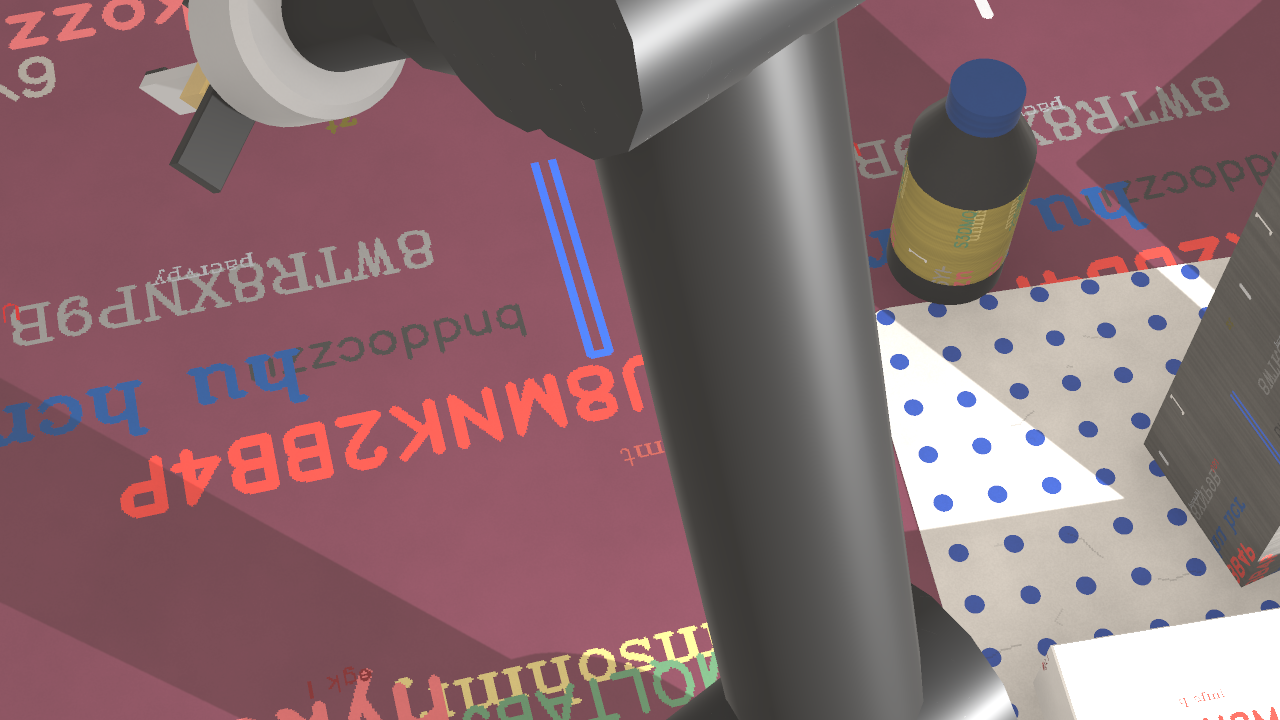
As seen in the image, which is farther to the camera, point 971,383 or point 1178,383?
point 971,383

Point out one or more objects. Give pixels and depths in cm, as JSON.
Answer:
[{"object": "bottle", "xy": [963, 186], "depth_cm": 80.4}]

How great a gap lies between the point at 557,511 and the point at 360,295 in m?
0.14

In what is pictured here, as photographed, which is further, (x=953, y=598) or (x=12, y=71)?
(x=12, y=71)

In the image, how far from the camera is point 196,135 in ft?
2.24

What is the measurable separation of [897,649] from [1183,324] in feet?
1.24

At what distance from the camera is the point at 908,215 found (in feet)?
2.76

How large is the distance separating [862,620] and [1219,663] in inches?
10.77

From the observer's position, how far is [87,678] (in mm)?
769

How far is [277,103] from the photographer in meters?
0.67

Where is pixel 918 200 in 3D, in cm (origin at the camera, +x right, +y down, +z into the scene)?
(11.5, -6.6, 82.6)

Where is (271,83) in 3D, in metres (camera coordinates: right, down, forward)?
(-0.122, -0.091, 0.660)

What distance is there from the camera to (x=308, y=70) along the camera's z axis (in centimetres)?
66.7

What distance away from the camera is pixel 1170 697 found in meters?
0.73

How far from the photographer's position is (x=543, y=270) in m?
0.88

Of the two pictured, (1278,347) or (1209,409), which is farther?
(1209,409)

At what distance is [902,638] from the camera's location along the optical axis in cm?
54.4

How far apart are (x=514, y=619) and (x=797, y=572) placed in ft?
0.99
